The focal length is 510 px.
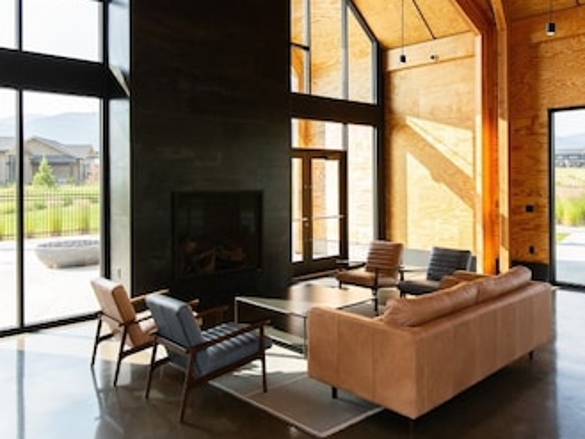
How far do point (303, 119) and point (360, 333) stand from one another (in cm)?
547

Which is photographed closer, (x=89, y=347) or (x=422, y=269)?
(x=89, y=347)

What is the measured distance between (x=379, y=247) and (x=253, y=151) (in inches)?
87.9

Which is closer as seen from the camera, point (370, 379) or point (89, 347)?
point (370, 379)

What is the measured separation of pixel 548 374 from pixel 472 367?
1.08 metres

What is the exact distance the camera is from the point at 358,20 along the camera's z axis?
30.1 feet

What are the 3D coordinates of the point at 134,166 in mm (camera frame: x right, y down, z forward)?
(-1783, -625, 5769)

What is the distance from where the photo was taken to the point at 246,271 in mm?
7029

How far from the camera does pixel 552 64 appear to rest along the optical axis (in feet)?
24.8

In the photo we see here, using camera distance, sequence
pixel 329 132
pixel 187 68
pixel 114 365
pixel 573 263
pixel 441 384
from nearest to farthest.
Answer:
pixel 441 384 < pixel 114 365 < pixel 187 68 < pixel 573 263 < pixel 329 132

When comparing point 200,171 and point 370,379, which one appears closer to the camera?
point 370,379

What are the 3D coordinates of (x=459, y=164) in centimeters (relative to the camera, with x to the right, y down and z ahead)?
(292, -98, 864)

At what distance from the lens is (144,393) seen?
4226mm

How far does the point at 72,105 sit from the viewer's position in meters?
5.97

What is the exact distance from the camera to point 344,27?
9.11 m

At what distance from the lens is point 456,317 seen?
380 centimetres

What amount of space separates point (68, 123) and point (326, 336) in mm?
4082

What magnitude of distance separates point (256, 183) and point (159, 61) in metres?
2.09

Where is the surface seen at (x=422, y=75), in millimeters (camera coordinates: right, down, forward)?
(2400, -2672, 9014)

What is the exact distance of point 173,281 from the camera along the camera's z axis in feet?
20.5

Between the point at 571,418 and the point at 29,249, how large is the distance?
5478mm

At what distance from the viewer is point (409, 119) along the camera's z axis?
30.4 feet

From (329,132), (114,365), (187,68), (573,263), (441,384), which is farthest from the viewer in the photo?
(329,132)
